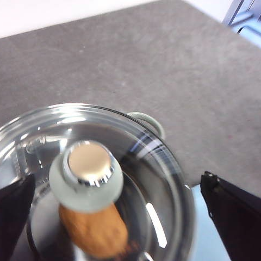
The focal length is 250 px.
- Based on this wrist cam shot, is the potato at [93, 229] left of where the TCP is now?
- Yes.
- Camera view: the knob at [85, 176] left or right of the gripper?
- Left.
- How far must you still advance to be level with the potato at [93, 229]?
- 0.106 metres.
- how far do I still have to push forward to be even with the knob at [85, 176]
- 0.076 metres.
